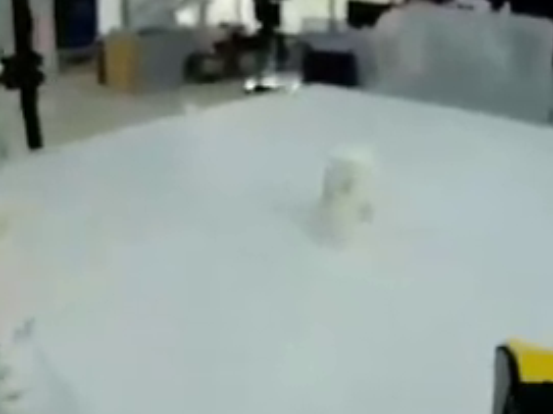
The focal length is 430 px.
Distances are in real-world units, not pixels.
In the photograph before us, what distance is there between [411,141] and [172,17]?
5539 mm

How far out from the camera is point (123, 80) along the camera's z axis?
204.65 inches

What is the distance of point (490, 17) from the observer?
36.25 inches

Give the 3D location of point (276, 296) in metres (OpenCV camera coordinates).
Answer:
(0.001, 0.070, 0.332)

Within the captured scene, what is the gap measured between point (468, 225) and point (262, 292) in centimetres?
24.6

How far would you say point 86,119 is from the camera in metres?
4.076

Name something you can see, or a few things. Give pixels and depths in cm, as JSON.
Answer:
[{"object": "smaller cup", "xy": [349, 192], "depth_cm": 37.5}]

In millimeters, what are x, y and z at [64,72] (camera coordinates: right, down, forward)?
(-3054, -1906, 5495)

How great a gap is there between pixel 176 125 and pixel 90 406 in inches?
25.60

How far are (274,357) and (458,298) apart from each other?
0.517ft

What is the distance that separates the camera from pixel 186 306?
1.031ft

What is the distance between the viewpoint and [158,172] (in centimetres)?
56.9

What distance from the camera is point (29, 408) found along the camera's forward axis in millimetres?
207

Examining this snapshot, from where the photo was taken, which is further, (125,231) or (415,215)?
(415,215)

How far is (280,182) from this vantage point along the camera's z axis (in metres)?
0.547

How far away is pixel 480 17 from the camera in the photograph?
938mm

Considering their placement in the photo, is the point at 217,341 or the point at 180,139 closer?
the point at 217,341

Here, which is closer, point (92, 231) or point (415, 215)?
point (92, 231)
